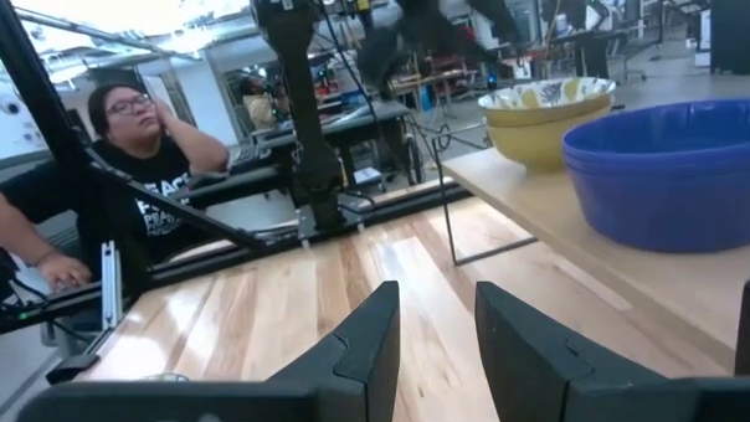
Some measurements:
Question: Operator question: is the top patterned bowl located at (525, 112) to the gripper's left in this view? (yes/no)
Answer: no

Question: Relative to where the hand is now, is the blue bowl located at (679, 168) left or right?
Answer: right

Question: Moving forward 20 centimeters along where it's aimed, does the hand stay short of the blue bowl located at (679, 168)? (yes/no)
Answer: no

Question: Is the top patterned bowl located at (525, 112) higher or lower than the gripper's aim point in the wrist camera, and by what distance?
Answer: 2.7 centimeters up

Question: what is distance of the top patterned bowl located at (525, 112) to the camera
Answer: 33.3 centimeters

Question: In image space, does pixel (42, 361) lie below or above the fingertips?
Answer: below

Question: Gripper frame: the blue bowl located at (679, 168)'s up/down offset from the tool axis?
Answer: 1.7 centimeters up

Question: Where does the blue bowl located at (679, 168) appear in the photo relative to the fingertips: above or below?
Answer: above

